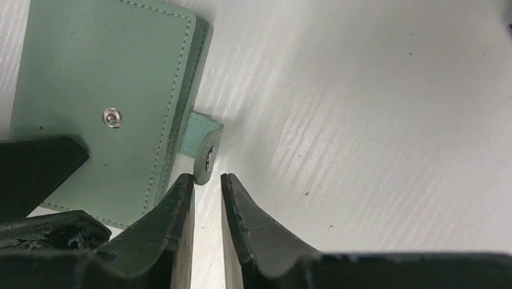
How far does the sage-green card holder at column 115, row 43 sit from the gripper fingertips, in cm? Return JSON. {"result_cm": 7.0}
